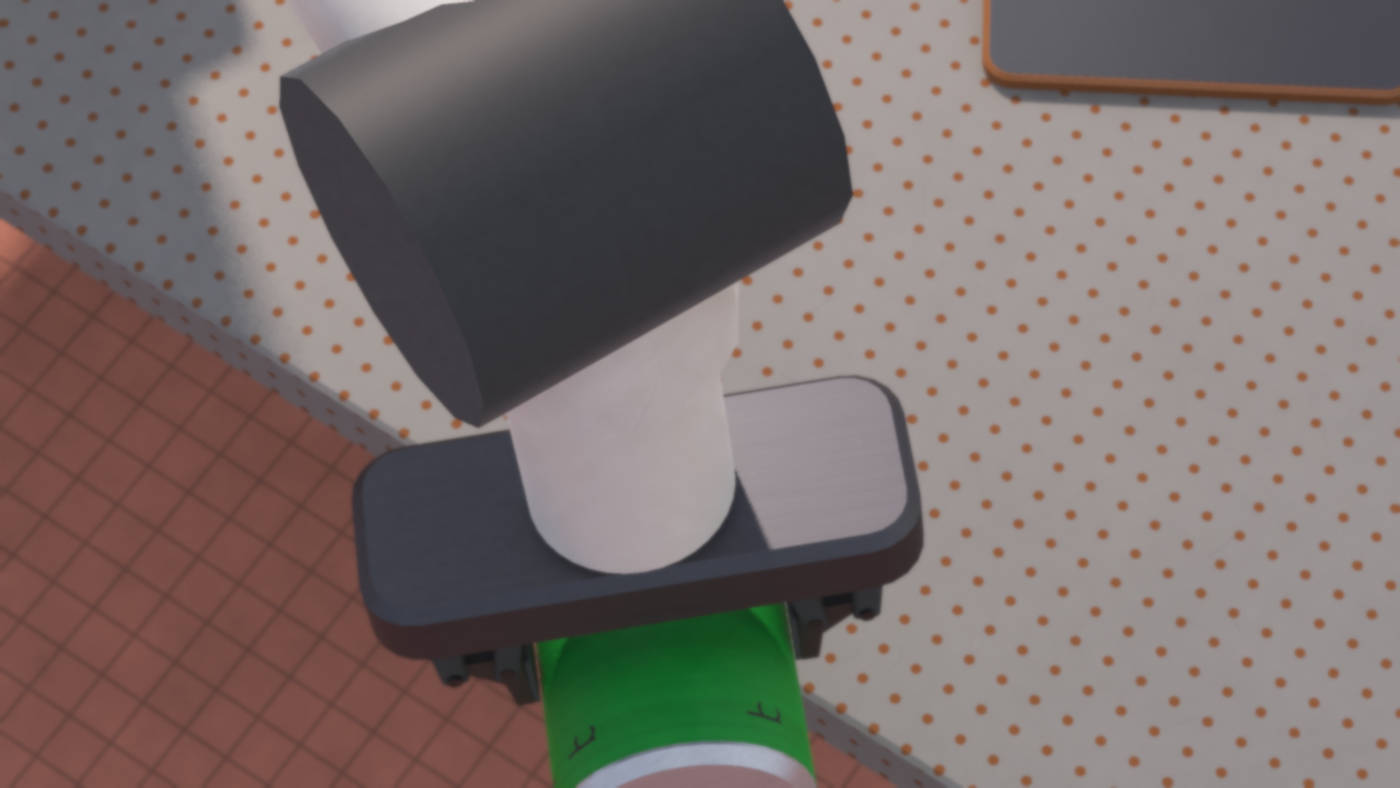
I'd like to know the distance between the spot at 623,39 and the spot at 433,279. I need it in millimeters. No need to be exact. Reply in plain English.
Close to 70 mm.
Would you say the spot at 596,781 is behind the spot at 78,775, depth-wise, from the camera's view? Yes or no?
No
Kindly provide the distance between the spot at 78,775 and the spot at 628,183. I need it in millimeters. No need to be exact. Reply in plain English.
My estimate is 1119 mm.
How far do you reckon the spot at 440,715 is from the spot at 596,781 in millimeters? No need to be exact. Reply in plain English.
Best guess: 890 mm.
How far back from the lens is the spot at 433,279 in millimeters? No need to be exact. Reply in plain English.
Depth: 831 mm.
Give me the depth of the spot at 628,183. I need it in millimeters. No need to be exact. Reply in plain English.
Close to 840 mm.
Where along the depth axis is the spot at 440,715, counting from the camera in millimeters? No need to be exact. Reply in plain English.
It's about 1905 mm away.
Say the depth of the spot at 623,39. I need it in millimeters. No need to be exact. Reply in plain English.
It's about 843 mm away.
